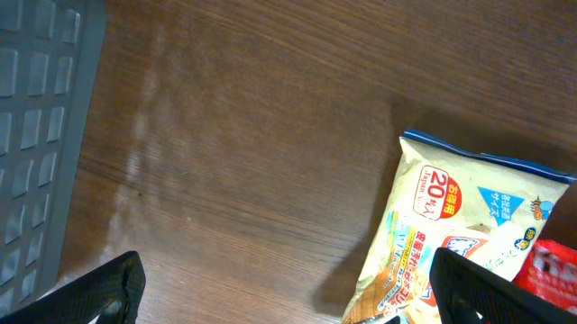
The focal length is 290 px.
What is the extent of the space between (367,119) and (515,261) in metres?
0.16

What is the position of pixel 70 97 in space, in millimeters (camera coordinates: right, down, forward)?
(-175, -52, 232)

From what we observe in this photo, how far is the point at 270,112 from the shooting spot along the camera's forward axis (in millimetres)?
254

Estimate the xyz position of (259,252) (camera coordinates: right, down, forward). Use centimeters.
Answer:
(-2.9, 8.7, 28.2)

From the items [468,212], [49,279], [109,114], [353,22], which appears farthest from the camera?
[49,279]

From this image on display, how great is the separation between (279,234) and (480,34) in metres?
0.24

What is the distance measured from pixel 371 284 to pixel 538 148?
0.18 meters

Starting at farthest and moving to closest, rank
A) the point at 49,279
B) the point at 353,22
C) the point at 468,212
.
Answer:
the point at 49,279, the point at 353,22, the point at 468,212

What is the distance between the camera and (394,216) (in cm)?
24.2

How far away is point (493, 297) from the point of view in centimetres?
6.9

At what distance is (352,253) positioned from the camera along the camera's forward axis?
277mm

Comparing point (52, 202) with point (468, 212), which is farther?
point (52, 202)

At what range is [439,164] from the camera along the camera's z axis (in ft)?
0.72

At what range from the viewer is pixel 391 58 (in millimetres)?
238

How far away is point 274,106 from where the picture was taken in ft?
0.83

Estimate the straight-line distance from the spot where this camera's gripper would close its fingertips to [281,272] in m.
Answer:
0.20

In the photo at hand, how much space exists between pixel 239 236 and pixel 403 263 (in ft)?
0.48

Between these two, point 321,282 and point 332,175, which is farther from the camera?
point 321,282

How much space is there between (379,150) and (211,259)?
0.19 metres

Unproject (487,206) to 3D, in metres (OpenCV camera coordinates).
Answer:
(0.145, 0.032, 0.212)

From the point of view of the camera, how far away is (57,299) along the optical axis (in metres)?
0.06

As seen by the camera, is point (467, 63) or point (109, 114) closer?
point (467, 63)

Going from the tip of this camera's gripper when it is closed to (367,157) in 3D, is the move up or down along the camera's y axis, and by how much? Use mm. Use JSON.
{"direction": "up", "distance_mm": 38}

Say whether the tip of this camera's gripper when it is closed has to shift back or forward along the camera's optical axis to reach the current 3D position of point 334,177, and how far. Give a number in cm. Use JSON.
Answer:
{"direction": "forward", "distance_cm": 16.7}

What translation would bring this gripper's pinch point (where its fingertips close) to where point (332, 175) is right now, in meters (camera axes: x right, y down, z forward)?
(0.039, -0.023, 0.167)

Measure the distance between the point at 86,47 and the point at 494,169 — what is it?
331 millimetres

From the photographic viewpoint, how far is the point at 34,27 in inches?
6.95
